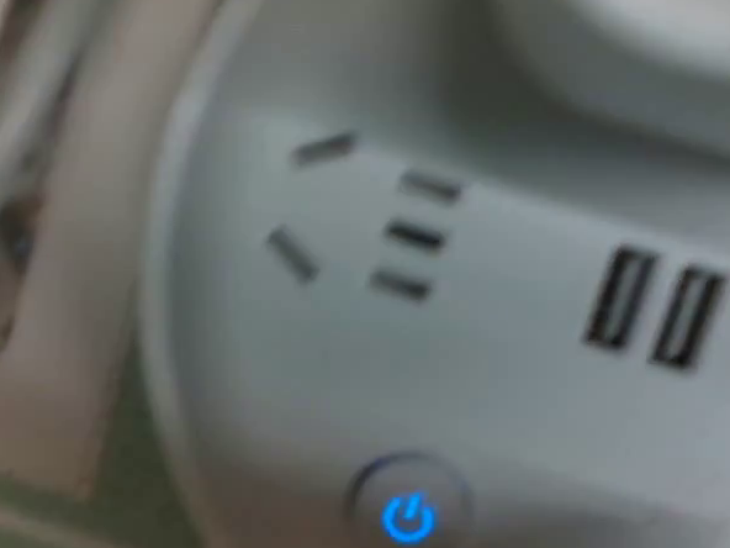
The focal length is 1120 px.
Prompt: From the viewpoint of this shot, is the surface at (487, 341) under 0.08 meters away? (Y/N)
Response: N

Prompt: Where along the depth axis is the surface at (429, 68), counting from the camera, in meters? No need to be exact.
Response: Roughly 0.14 meters from the viewpoint.

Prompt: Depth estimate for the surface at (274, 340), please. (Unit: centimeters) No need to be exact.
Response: It's 15 centimeters away.

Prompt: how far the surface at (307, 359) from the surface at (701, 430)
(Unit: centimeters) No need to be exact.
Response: That's roughly 5 centimeters.

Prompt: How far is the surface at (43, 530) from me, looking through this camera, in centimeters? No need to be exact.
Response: Roughly 18 centimeters.

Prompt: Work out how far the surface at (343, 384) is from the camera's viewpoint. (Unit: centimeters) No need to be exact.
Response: It's roughly 15 centimeters from the lens.

